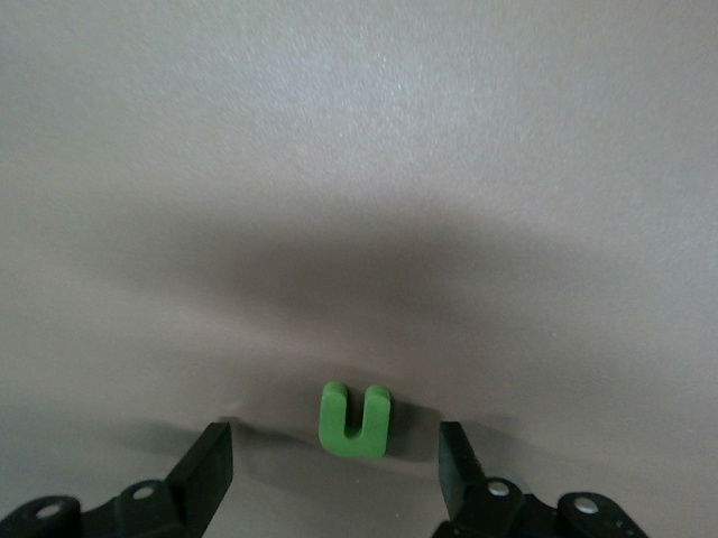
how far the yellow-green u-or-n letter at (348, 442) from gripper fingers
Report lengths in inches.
0.7in

